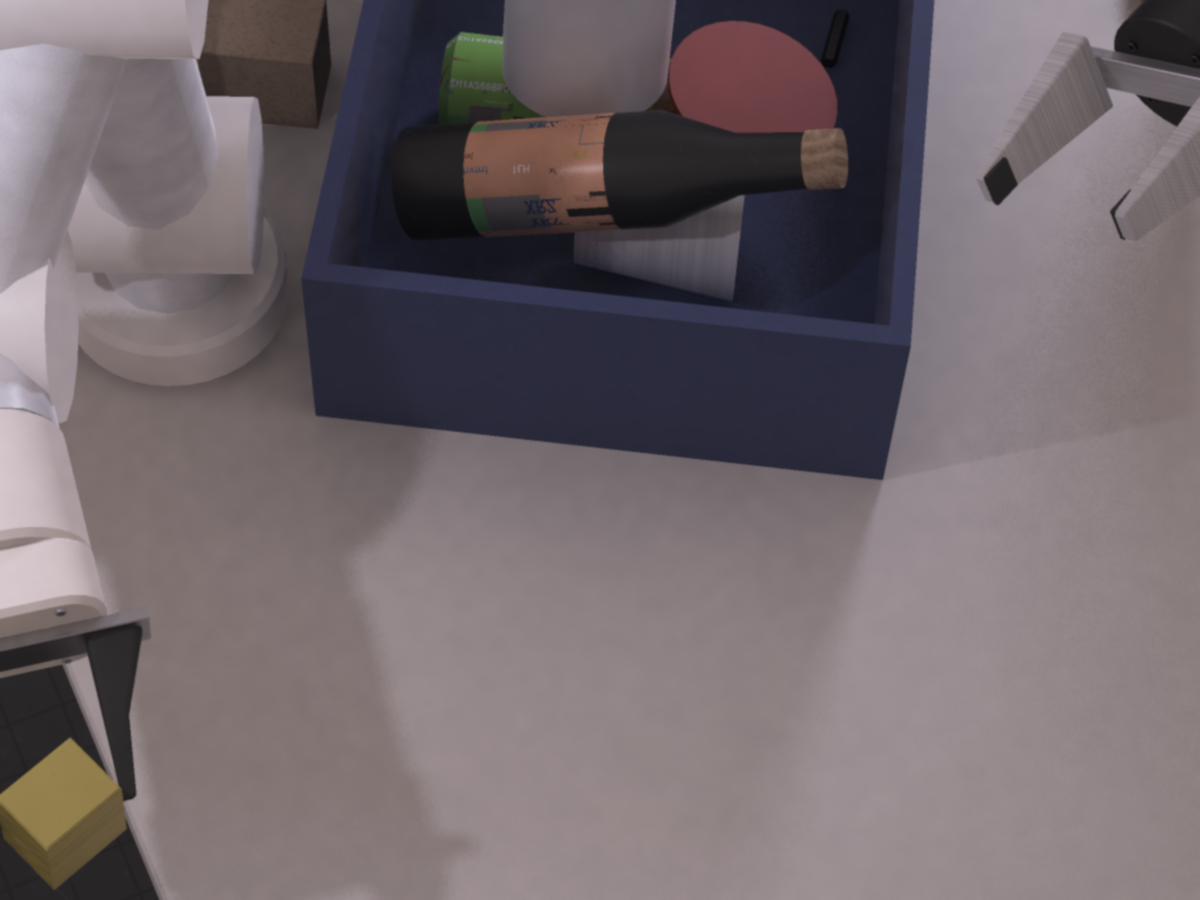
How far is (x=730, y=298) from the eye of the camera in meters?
1.466

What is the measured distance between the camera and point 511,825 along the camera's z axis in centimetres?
132.3

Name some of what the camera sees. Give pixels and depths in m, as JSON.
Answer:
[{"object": "block", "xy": [62, 813], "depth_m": 1.103}, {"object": "bottle", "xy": [594, 172], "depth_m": 1.389}]

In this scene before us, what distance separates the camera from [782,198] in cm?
153.6

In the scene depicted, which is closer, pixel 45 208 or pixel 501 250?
pixel 45 208

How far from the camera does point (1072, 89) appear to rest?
1.181 meters

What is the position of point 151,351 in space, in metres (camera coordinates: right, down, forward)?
(-0.233, -0.051, 1.431)

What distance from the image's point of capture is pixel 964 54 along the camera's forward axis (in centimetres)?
160.3

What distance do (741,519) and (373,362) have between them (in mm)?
206

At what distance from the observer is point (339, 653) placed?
1372 millimetres

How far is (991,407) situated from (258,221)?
399 mm

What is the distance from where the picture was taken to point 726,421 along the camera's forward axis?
1410 millimetres

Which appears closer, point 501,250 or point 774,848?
point 774,848

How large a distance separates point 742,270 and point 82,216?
1.194 feet

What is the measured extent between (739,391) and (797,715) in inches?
6.50

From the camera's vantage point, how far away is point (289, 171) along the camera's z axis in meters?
1.541

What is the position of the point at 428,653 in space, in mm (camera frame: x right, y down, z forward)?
(-86, 102, 1373)

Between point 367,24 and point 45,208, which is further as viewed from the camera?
point 367,24
